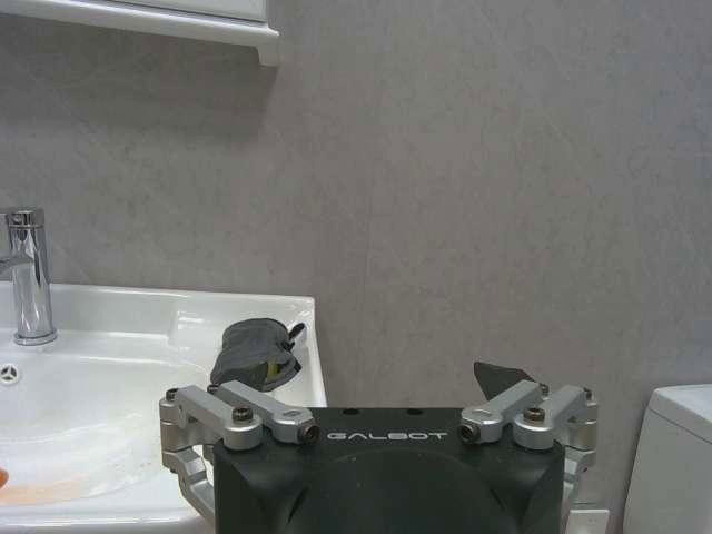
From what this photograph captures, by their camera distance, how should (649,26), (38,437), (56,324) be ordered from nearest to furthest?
(38,437) → (56,324) → (649,26)

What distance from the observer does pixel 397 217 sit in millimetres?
745

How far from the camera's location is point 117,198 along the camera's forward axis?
0.68 m

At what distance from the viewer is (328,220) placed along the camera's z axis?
2.393 feet

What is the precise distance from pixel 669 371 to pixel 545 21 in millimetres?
712

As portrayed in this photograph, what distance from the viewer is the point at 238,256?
71.7 centimetres

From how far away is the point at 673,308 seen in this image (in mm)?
847

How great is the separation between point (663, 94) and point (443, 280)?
518 millimetres

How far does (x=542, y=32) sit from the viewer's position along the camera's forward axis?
2.374 feet

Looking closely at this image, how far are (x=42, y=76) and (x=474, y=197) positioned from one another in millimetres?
696

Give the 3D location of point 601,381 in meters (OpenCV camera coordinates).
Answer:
(0.496, 0.219, 0.853)

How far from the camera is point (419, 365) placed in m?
0.80

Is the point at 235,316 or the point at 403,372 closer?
the point at 235,316

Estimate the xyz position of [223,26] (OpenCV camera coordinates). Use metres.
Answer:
(-0.162, -0.312, 0.551)

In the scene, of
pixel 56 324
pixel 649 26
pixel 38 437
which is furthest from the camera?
pixel 649 26

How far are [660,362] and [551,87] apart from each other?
58.3 centimetres

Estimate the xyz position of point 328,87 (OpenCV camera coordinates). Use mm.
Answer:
(-34, -292, 691)

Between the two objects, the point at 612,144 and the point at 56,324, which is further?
the point at 612,144

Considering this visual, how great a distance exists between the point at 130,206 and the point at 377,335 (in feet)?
1.51

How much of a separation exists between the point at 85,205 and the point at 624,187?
92.4 centimetres

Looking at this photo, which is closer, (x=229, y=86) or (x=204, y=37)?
(x=204, y=37)

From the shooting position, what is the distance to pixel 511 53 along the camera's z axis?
2.370ft

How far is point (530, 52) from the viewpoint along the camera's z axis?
726mm
